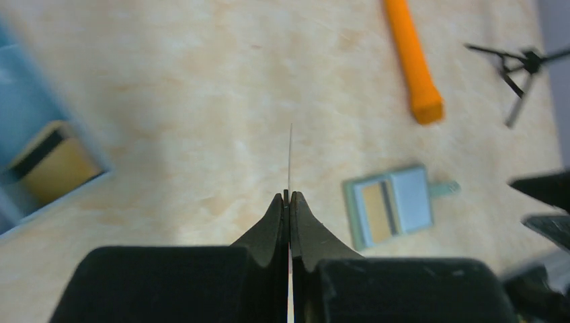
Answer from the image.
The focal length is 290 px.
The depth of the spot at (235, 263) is 33 mm.
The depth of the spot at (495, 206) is 563 mm.
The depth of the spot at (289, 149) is 399 mm.
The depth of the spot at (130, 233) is 318 mm.
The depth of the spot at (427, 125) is 504 mm.
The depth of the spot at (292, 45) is 411 mm.
